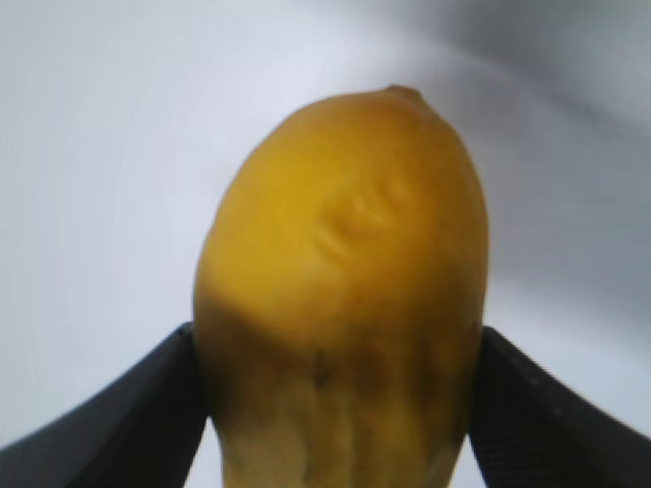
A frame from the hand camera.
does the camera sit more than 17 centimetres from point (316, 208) no
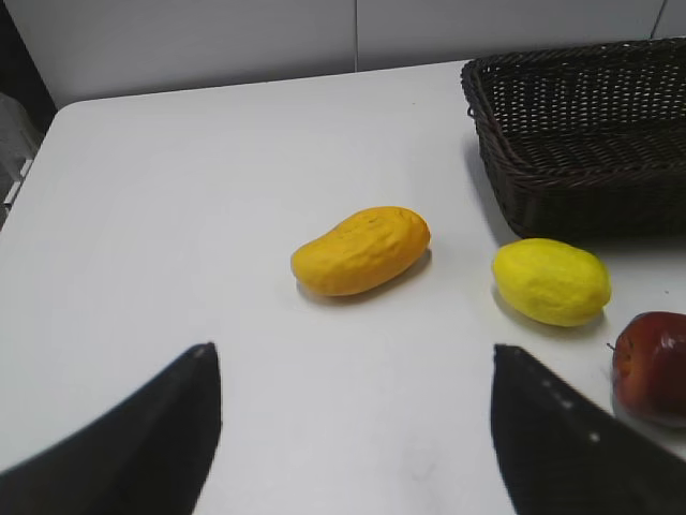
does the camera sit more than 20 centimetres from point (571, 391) no
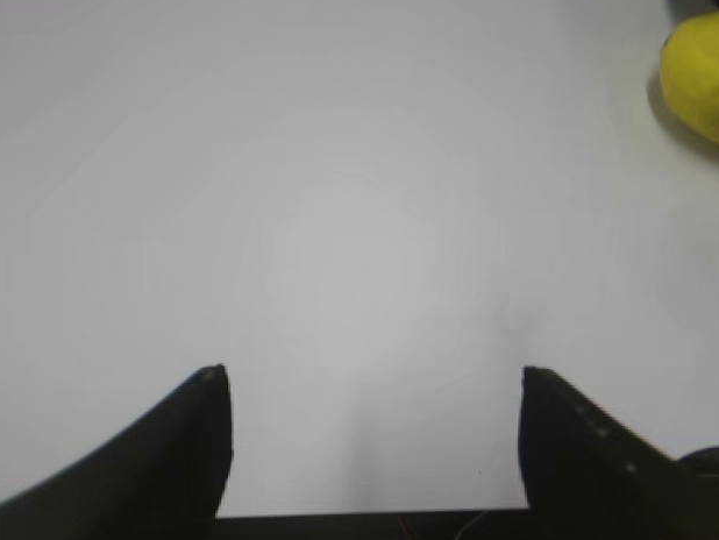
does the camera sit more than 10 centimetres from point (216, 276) yes
